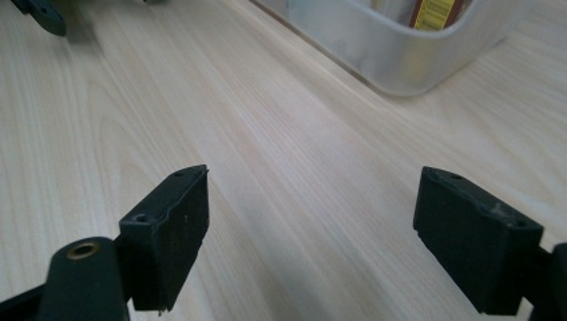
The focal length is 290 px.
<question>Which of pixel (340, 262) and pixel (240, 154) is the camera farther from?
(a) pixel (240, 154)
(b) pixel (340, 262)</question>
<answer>(a) pixel (240, 154)</answer>
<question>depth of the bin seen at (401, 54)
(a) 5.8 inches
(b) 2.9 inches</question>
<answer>(a) 5.8 inches</answer>
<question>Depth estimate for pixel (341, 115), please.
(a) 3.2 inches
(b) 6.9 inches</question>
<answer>(b) 6.9 inches</answer>
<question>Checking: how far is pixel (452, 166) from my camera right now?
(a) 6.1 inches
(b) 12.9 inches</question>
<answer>(a) 6.1 inches</answer>
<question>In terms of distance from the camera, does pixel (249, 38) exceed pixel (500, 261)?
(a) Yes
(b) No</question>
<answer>(a) Yes</answer>
